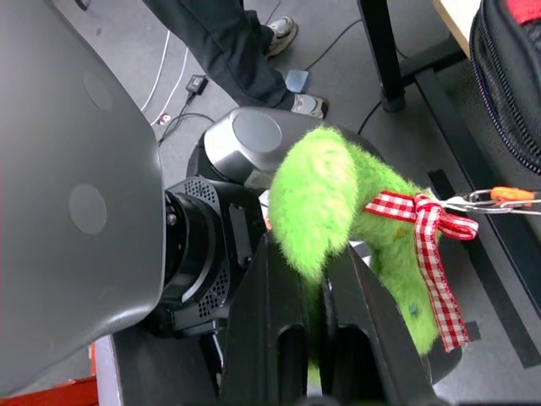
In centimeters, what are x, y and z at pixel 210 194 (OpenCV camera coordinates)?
(-3.6, -0.5, 21.9)

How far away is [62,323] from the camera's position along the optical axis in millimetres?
112

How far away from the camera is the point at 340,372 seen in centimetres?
6.7

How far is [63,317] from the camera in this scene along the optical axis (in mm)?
112

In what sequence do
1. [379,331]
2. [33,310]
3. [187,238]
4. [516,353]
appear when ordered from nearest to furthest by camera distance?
1. [379,331]
2. [33,310]
3. [187,238]
4. [516,353]

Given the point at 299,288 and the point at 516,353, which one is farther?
the point at 516,353

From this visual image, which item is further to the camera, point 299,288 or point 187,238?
point 187,238

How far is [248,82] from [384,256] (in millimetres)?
949

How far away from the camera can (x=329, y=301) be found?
67 mm

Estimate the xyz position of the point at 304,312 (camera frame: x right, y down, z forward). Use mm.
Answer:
(7, 21, 65)

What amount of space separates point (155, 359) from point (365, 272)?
0.195m

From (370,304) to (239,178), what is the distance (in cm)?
27.9

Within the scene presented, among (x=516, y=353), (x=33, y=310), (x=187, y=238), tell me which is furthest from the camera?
(x=516, y=353)

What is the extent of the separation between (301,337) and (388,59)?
918 millimetres

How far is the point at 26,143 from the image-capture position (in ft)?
0.353

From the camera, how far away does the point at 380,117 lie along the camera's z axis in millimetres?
1117

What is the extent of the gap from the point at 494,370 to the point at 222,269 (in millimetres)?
868

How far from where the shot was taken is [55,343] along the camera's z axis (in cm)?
11.3

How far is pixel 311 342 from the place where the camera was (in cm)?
7.2

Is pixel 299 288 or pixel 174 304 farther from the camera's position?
pixel 174 304

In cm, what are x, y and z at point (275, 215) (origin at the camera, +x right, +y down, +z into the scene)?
(0.2, 0.3, 7.7)

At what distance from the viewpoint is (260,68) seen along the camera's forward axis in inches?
38.69

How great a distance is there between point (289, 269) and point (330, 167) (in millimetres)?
24
